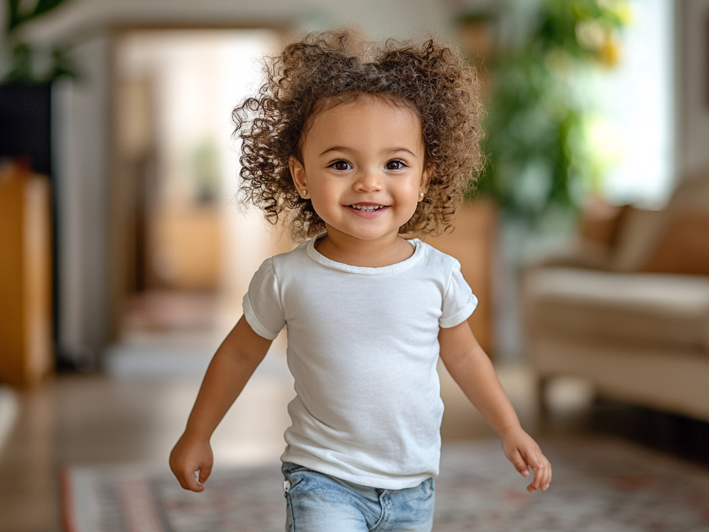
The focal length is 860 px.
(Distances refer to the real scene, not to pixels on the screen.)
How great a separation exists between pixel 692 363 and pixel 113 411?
2077mm

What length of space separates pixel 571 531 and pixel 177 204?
19.4 ft

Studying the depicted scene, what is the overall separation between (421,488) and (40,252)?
3.46 m

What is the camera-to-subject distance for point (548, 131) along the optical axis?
14.1 ft

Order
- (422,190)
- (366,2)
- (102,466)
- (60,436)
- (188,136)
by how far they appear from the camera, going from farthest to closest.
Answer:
(188,136) > (366,2) > (60,436) > (102,466) > (422,190)

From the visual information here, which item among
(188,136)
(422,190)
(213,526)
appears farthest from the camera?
(188,136)

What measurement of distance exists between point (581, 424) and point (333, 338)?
6.59 ft

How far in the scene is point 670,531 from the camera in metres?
1.71

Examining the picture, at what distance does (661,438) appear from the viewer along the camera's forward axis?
2.61 meters

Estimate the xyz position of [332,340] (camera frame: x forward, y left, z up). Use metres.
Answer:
(1.02, 0.03, -0.09)

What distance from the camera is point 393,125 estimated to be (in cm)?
101

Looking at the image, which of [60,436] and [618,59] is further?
[618,59]

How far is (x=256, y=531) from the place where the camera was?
1757 mm

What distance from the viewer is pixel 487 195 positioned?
4545mm

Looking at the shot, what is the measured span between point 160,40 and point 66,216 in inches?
89.6

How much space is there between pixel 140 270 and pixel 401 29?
10.2ft

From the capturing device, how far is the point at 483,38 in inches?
189

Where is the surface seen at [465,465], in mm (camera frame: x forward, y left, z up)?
(2273, -293, -527)

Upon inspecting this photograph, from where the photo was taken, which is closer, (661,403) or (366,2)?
(661,403)

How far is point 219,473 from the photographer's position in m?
2.24

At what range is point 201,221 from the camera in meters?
7.39

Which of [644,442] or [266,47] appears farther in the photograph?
[266,47]

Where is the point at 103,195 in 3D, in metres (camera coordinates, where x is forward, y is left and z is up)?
(4.81, 1.39, 0.39)
